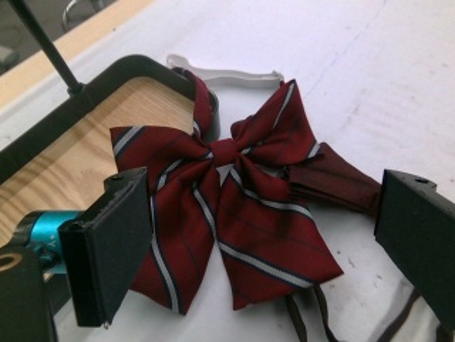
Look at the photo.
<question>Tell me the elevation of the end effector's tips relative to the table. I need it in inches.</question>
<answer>~3.4 in</answer>
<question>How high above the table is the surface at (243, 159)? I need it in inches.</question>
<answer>~1.1 in</answer>
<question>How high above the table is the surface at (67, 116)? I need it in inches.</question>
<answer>~0.8 in</answer>
